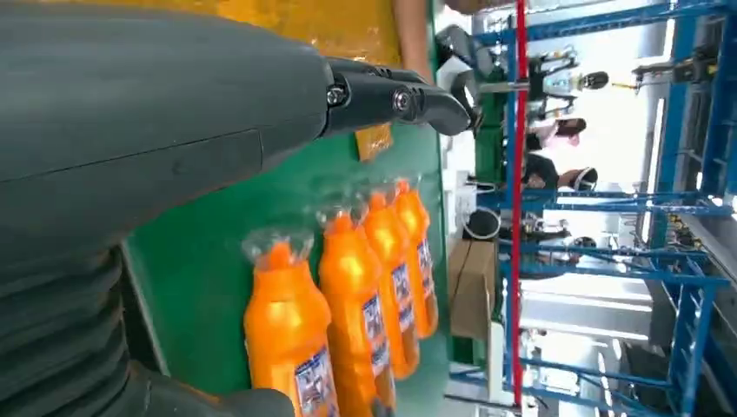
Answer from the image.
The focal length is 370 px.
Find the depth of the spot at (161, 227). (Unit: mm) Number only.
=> 263
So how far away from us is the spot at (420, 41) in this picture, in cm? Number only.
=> 69.1
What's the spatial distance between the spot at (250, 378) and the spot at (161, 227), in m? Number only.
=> 0.172
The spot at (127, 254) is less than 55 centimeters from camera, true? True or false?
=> true
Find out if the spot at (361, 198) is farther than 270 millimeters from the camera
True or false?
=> true
